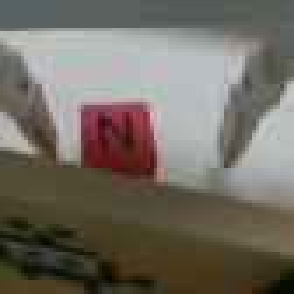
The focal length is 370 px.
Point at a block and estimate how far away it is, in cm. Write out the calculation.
Position in the image: (117, 138)
Edge pixels: (82, 140), (152, 140)
Apparent size = 152 - 82 = 70 px
Actual size ≈ 3.2 cm
Distance = focal length * actual size / apparent size = 370 * 3.2 / 70 = 16.9 cm
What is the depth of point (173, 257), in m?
0.13
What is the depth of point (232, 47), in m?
0.27
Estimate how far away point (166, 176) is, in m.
0.20
